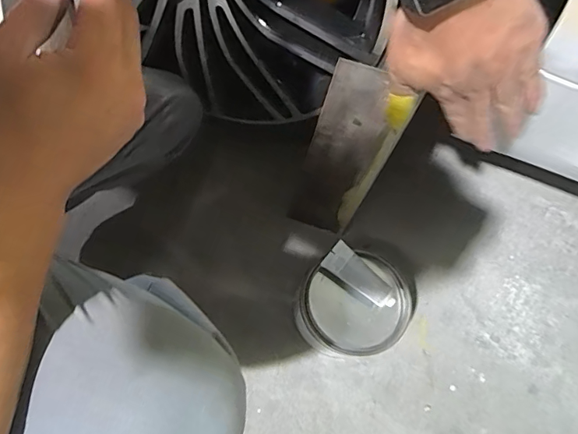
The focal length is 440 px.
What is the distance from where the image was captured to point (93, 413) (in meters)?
0.239

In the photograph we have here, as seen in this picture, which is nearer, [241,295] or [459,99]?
[459,99]

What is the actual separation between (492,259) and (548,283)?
0.092m

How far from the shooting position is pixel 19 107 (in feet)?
0.662

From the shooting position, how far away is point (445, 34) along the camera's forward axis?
336mm

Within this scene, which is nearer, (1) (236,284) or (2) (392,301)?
(2) (392,301)

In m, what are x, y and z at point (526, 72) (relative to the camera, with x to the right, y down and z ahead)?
(0.180, -0.109, 0.380)

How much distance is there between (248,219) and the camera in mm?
757

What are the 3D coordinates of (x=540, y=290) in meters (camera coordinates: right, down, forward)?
(0.399, 0.122, 0.764)

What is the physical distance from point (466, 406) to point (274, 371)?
0.956 feet

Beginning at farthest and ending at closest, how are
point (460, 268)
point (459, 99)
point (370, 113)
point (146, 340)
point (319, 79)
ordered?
point (460, 268) > point (319, 79) > point (370, 113) > point (459, 99) > point (146, 340)

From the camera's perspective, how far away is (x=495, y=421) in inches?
26.62

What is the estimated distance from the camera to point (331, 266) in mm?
631

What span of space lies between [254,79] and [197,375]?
45.4 centimetres

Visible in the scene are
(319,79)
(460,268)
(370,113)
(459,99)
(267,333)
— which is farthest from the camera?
(460,268)

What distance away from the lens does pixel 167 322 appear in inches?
11.18

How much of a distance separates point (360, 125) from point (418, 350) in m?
0.368

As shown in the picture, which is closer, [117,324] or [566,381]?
[117,324]

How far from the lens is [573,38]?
0.398 meters

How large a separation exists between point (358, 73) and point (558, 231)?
50.6cm

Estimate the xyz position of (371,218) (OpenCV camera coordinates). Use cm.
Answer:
(13.5, 0.5, 77.4)

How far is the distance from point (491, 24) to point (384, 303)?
1.252 ft

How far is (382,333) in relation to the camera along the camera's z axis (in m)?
0.612
